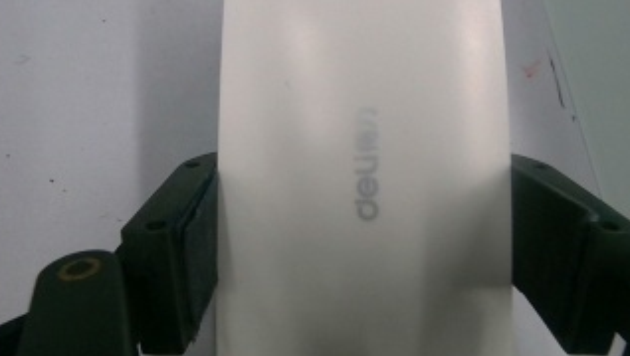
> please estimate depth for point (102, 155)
122mm.
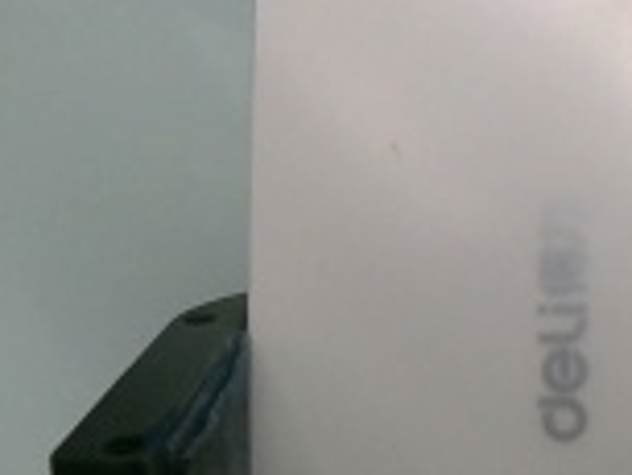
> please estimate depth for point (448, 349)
86mm.
